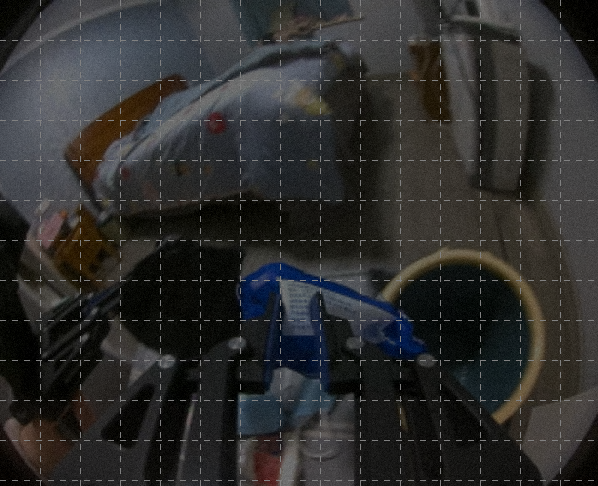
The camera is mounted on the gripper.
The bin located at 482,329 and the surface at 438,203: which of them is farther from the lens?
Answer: surface at 438,203
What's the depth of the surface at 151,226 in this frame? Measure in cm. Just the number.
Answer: 138.1
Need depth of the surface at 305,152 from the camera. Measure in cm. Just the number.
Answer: 53.8
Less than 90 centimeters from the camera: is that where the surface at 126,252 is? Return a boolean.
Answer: false
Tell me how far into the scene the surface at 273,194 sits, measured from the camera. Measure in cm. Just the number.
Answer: 64.0
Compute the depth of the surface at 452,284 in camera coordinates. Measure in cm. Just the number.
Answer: 30.5
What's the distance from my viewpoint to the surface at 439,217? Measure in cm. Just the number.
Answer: 64.4
